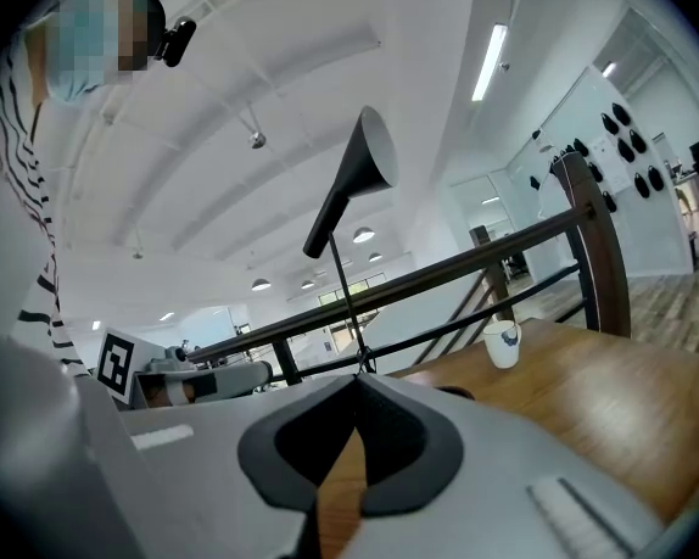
1. depth from camera for the point at column 449, row 295
[1] 833 cm
[2] 1713 cm
[3] 197 cm
[4] 405 cm
[3]
2. What is the depth value of the point at column 233, row 251?
[1] 146 cm
[2] 479 cm
[3] 264 cm
[2]
3. The point at column 251, row 246 and the point at column 241, row 385: which one is nearer to the camera?
[1] the point at column 241, row 385
[2] the point at column 251, row 246
[1]
4. Which one is closer to the lens, the point at column 227, row 135 or the point at column 488, row 253, in this image?
[1] the point at column 488, row 253
[2] the point at column 227, row 135
[1]
5. From the point at column 233, row 251, how far is the point at column 492, row 151?
[1] 659 cm
[2] 1260 cm
[3] 2411 cm
[1]
